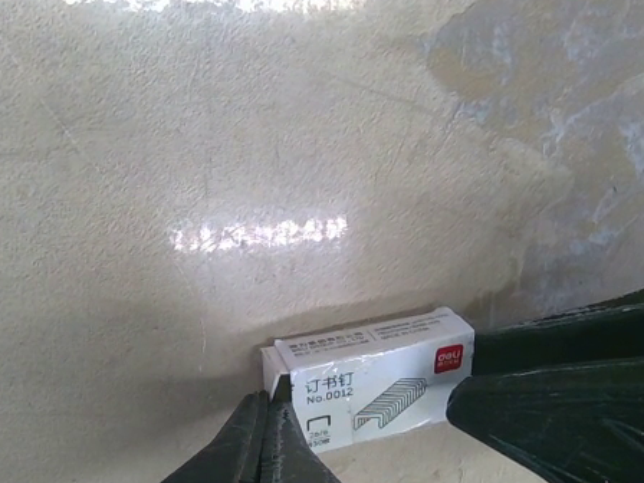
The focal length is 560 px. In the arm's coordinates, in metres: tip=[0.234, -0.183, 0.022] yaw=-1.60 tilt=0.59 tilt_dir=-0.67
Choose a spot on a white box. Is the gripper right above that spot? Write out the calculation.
White box: at (378, 380)
Spot straight below the gripper: (253, 387)
Error right in the picture: about 0.029 m
Error up in the picture: about 0.005 m
Picture right, in the arm's axes = (cos(yaw), sin(yaw)) = (cos(-1.60), sin(-1.60)) = (-0.029, -1.000)
Picture up, in the arm's axes = (-sin(yaw), cos(yaw)) = (1.000, -0.029)
Move = error right * picture right + error up * picture up = 0.029 * (-0.029, -1.000) + 0.005 * (1.000, -0.029) = (0.004, -0.029) m
Goal = tip + move = (0.234, -0.183) + (0.004, -0.029) = (0.238, -0.212) m
Distance to move = sqrt(0.004^2 + (-0.029)^2) = 0.029 m
Lined up (within 0.02 m)? 0.029 >= 0.02, so no
